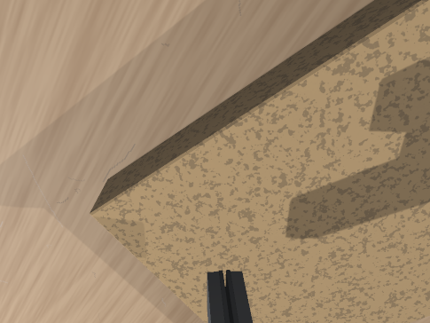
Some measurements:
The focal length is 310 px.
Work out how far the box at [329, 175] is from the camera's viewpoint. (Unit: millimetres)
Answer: About 109 mm.
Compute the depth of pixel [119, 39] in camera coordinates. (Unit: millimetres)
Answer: About 111 mm from the camera.
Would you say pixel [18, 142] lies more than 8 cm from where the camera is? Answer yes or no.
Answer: yes
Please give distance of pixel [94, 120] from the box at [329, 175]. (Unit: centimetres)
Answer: Around 9.3 cm.
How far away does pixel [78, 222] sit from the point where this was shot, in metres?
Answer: Estimated at 0.149 m.
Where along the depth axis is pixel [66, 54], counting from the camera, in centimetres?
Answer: About 11.3 cm from the camera.
